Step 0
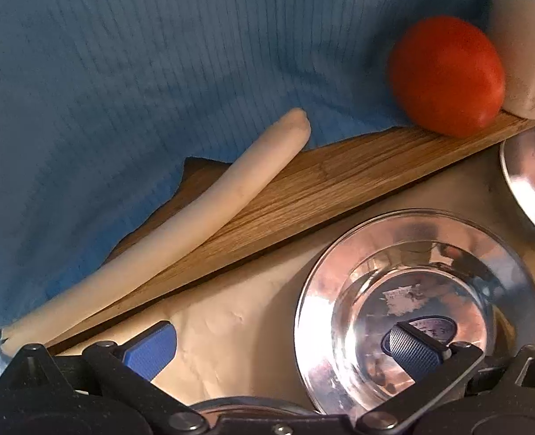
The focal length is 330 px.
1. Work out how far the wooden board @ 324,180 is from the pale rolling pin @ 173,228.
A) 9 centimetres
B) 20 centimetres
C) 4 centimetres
A
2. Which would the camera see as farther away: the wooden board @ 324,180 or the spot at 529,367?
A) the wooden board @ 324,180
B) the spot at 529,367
A
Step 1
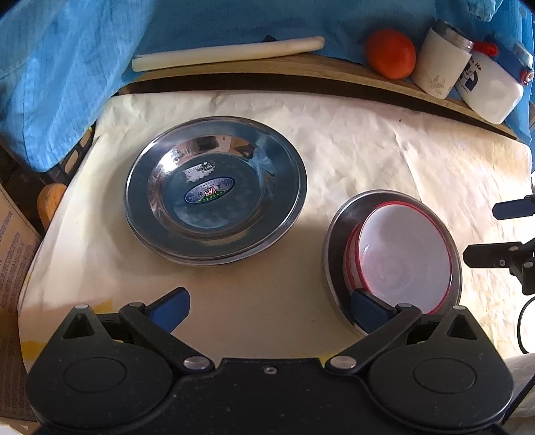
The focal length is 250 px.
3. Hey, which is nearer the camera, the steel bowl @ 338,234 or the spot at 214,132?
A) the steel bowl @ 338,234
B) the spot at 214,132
A
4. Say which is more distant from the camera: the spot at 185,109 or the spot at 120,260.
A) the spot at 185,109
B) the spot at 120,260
A
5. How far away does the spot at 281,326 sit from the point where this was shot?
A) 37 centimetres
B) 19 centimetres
B
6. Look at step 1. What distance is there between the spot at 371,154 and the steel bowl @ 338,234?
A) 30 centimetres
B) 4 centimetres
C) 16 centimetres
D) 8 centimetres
C
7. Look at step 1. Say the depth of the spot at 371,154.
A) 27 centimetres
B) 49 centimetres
A
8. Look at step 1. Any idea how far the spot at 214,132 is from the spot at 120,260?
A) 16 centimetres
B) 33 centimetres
A
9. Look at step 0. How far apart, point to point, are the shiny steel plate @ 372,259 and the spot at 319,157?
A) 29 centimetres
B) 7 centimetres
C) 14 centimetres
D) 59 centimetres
B
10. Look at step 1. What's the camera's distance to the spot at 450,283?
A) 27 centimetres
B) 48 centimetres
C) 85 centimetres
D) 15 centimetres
D
